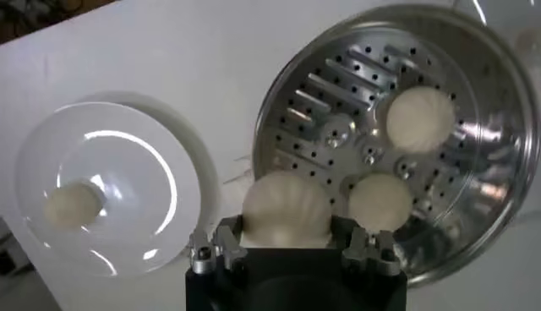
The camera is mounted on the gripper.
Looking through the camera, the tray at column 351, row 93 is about 33.6 centimetres away.
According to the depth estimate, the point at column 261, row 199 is 22.8 centimetres from the camera.
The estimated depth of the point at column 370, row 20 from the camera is 25.3 centimetres.
